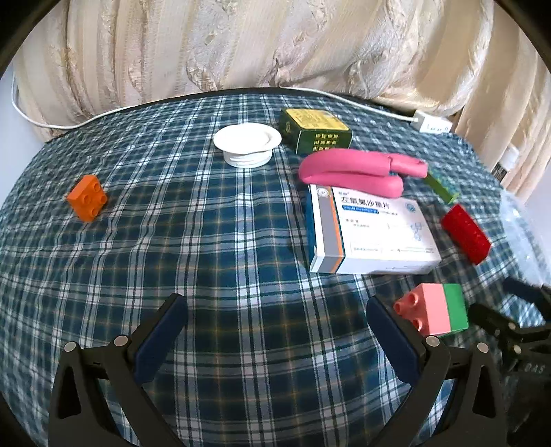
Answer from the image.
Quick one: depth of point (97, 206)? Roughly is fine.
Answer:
about 6 in
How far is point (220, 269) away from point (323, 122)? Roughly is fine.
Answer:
about 7 in
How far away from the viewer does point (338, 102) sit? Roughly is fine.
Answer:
about 14 in
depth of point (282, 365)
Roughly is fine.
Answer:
about 4 in
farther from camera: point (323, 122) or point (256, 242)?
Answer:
point (323, 122)
